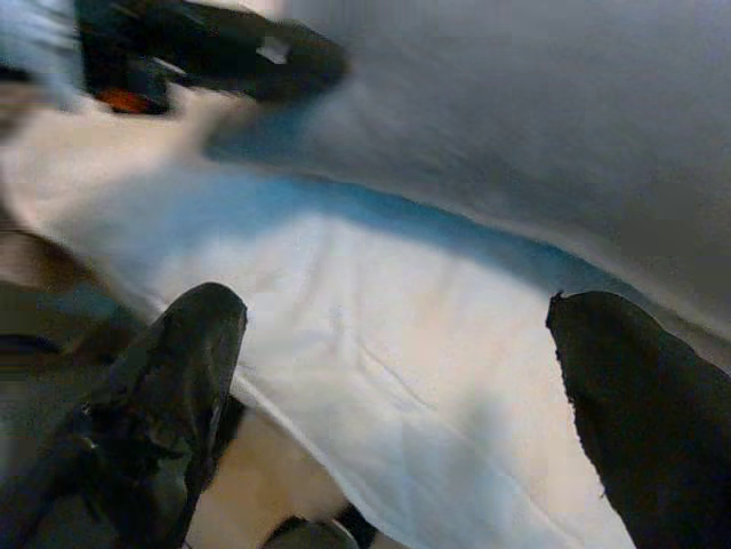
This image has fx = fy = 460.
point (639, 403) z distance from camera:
7.2 cm
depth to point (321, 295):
26.7 cm
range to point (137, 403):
6.2 cm
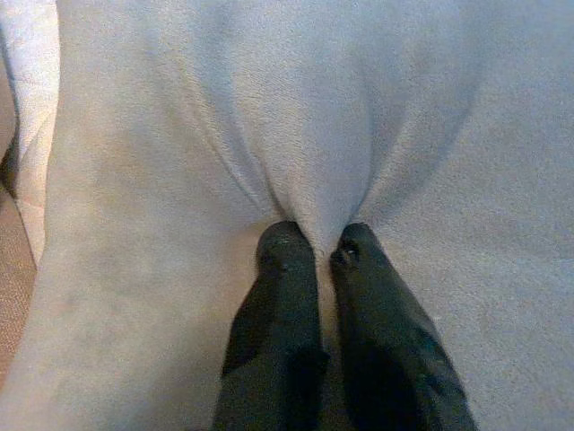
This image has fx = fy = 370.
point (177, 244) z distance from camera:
10.1 cm
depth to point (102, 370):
8.7 cm
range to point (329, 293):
7.9 cm
